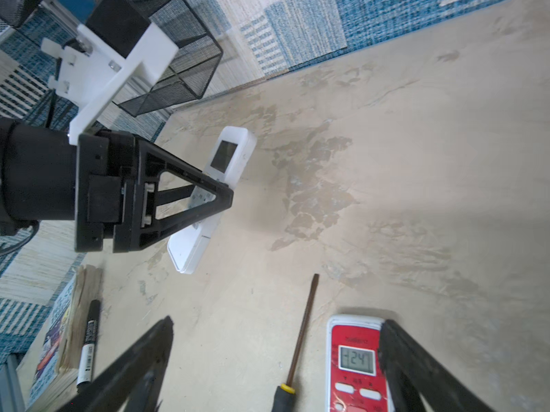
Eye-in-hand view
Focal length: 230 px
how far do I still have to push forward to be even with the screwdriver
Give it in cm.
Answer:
~4.9 cm
